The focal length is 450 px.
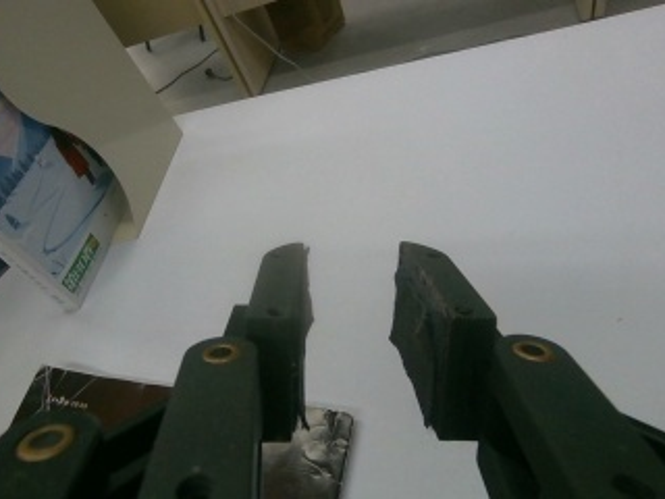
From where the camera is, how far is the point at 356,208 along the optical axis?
29.7 cm

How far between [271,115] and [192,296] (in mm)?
190

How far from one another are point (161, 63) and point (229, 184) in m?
2.366

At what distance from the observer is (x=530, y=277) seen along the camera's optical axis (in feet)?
0.750

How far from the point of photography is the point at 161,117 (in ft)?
1.327

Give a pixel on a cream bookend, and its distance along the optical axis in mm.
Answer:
(80, 94), 313 mm

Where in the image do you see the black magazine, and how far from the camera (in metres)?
[312, 445], 0.208 metres

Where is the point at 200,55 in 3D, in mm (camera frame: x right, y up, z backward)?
(-668, 983, -2250)

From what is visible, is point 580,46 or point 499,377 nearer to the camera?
point 499,377

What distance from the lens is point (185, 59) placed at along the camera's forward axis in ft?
7.499

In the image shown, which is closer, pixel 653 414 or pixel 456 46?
pixel 653 414

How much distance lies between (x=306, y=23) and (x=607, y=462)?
2026 mm

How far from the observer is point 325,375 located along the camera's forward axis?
0.231 m

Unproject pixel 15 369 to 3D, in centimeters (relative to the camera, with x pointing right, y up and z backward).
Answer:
(-22.3, -8.4, -30.6)

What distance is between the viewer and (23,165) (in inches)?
10.92

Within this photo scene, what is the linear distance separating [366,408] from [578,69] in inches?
10.51

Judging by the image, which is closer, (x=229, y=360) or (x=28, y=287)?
(x=229, y=360)

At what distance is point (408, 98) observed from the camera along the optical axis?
13.92 inches

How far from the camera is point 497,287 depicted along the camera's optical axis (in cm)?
23.1
